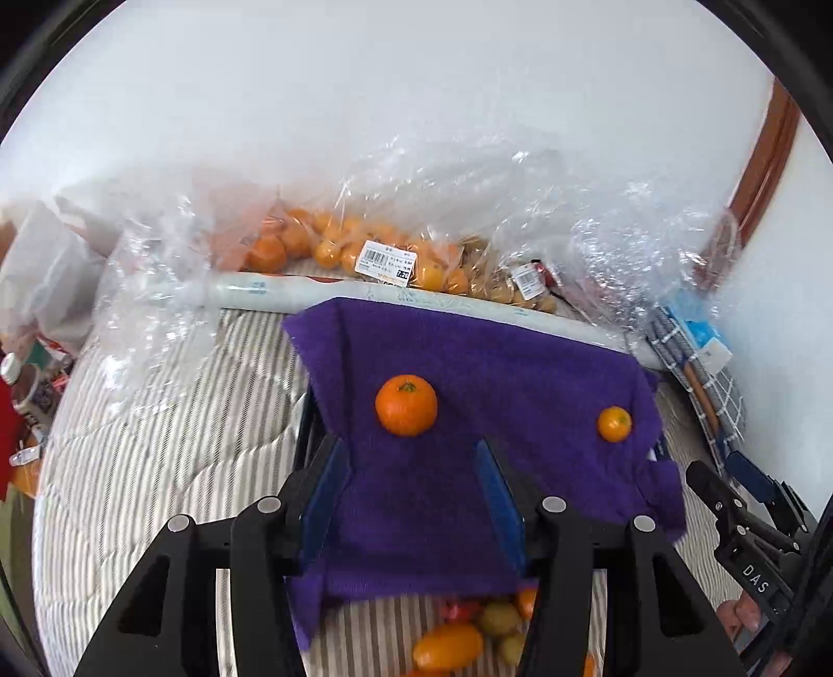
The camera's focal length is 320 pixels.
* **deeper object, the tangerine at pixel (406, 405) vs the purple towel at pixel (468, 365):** purple towel
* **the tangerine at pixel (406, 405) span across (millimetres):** 43
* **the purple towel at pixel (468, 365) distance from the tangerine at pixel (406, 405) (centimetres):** 8.6
